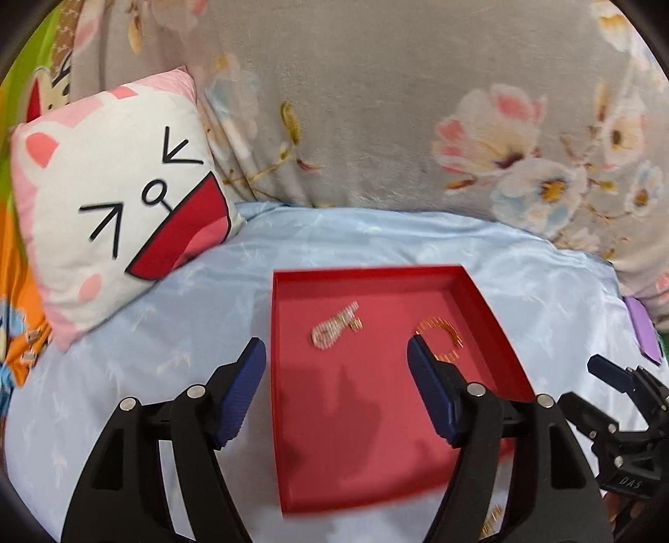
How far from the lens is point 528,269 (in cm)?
35.4

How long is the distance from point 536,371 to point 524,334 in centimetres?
5.9

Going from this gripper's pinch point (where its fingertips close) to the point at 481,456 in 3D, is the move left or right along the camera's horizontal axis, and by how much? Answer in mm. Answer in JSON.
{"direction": "right", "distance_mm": 38}

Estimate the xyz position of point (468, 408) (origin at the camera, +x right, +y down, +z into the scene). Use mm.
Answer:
(44, 45, 67)

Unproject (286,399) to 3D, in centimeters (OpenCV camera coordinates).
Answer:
(-4.5, 11.9, 21.7)

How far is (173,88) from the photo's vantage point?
27.0cm

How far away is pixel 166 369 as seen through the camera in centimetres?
21.7

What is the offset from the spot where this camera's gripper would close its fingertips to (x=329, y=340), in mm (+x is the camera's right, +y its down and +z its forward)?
(-5, 38, 135)

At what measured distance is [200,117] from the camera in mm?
334

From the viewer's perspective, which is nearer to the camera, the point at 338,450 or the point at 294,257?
the point at 338,450

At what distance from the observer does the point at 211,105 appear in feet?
1.094

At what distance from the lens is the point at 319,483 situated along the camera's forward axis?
0.526 feet

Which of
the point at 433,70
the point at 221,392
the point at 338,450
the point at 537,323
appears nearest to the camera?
the point at 221,392

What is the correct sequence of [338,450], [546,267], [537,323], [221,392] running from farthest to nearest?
[546,267] > [537,323] > [338,450] > [221,392]

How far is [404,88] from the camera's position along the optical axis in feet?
0.901

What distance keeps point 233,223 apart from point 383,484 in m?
0.396

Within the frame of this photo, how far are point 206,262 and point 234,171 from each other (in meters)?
0.194

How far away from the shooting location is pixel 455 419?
0.210ft

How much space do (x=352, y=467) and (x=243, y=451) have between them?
3.71 inches

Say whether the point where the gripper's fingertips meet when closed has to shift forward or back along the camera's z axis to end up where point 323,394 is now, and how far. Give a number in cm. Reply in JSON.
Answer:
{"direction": "forward", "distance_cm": 9.5}

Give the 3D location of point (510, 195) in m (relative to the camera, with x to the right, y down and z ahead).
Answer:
(0.317, -0.137, 0.373)

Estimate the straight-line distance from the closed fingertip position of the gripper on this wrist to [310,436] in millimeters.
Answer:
128

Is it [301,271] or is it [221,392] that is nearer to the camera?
[221,392]

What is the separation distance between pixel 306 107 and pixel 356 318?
0.298m

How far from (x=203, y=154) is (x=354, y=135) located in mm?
227

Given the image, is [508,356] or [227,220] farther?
[227,220]

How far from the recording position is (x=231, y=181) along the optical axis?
436 millimetres
